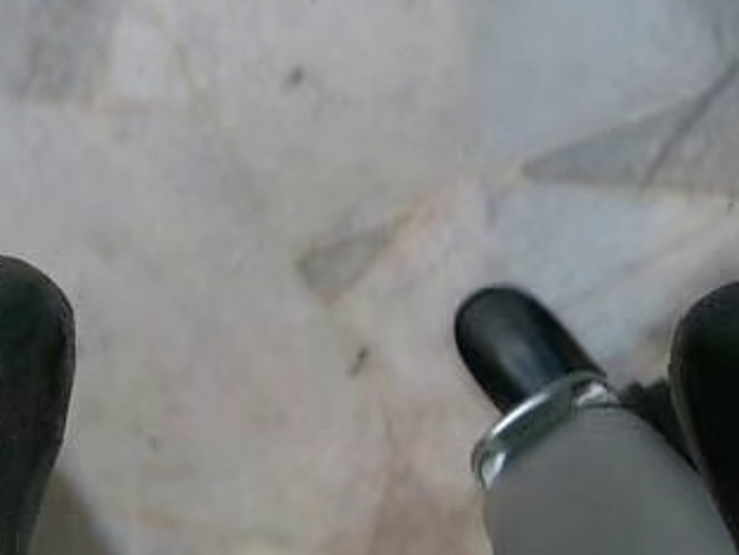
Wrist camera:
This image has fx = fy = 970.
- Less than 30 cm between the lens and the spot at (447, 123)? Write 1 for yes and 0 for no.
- 0
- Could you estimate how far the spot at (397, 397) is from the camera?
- About 68.3 cm.
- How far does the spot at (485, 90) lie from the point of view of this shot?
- About 64.9 cm.
